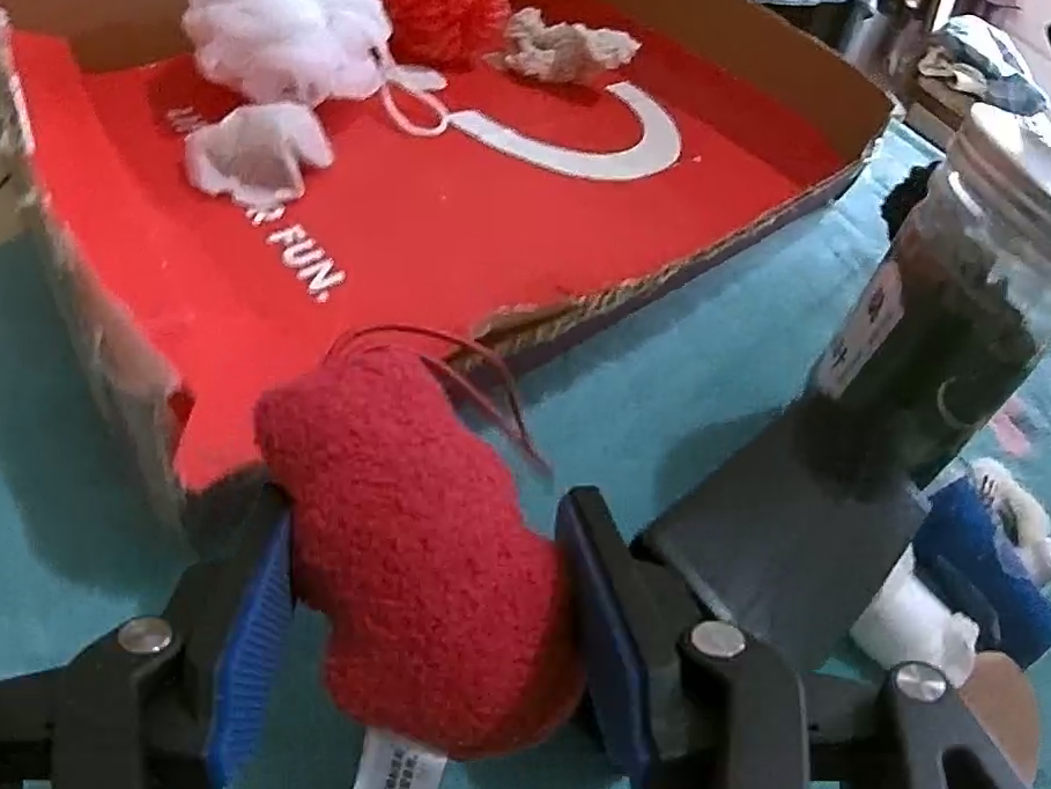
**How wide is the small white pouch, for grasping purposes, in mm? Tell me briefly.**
Probably around 56 millimeters.

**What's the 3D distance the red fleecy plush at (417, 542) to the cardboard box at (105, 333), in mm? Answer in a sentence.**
It comes to 74 millimeters.

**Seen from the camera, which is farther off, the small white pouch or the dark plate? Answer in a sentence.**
The small white pouch is more distant.

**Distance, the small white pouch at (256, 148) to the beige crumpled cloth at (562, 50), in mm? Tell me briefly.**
~186 millimeters

